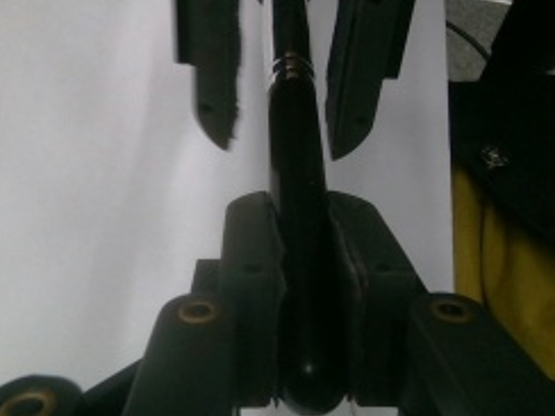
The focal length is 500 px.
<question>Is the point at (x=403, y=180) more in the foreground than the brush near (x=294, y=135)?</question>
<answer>No</answer>
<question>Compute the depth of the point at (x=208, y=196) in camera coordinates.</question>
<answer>18.5 centimeters</answer>
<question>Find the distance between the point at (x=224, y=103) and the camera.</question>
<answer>11.1 centimeters</answer>
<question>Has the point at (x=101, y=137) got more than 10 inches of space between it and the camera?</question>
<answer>No</answer>
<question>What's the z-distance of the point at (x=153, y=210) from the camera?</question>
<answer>17.9 centimeters</answer>
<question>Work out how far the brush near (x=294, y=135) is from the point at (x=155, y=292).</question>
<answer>9.2 centimeters</answer>
